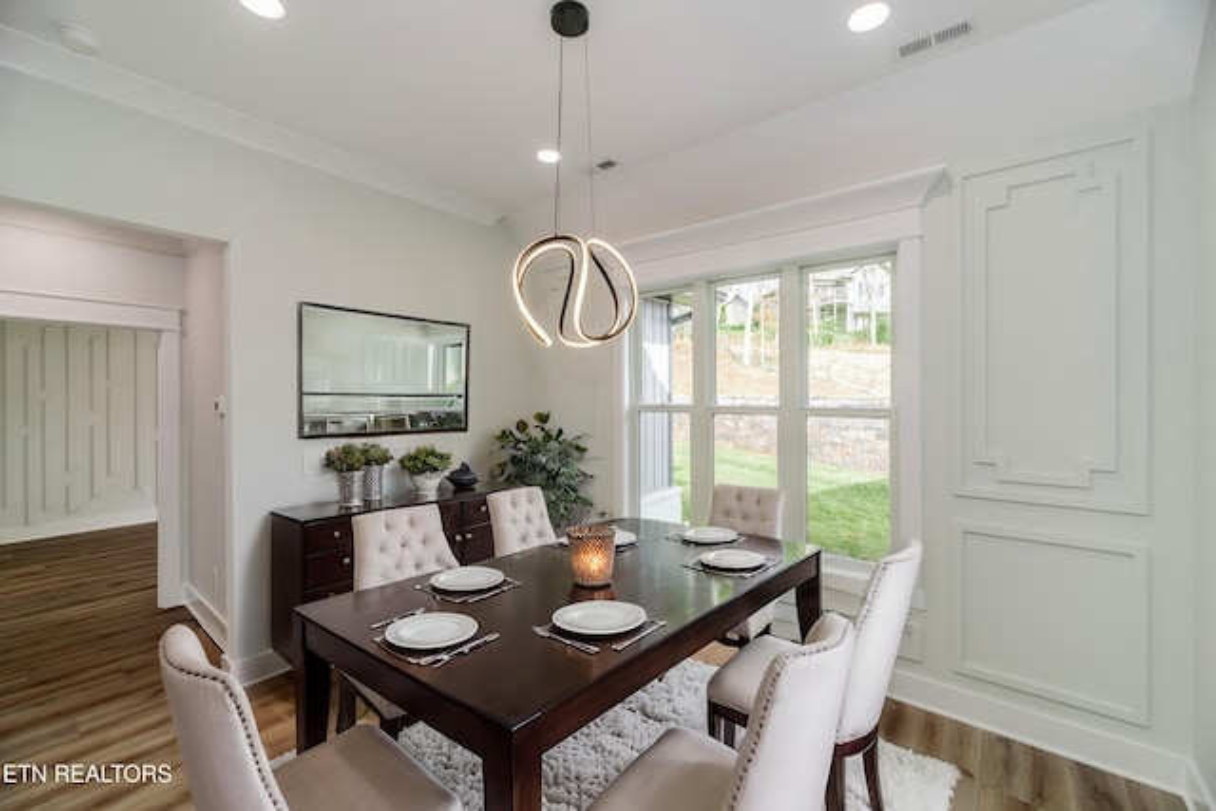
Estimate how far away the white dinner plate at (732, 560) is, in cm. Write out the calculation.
Edge pixels: (698, 560), (766, 560)
True span ≈ 28.0 cm
Span in the image = 766 − 698 = 68 px
Focal length ≈ 540 px
Depth = focal length × true span / span in the image = 540 × 28.0 / 68 = 222.4 cm
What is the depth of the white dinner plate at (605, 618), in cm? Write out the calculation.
Edge pixels: (551, 618), (648, 618)
True span ≈ 29.5 cm
Span in the image = 648 − 551 = 97 px
Depth = focal length × true span / span in the image = 540 × 29.5 / 97 = 164.2 cm
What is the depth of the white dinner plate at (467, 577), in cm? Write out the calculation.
Edge pixels: (428, 582), (506, 578)
True span ≈ 29.2 cm
Span in the image = √((506 − 428)² + (582 − 578)²) = 78 px
Depth = focal length × true span / span in the image = 540 × 29.2 / 78 = 202.2 cm
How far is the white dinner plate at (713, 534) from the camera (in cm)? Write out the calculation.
Edge pixels: (680, 536), (739, 536)
True span ≈ 28.3 cm
Span in the image = 739 − 680 = 59 px
Depth = focal length × true span / span in the image = 540 × 28.3 / 59 = 259.0 cm
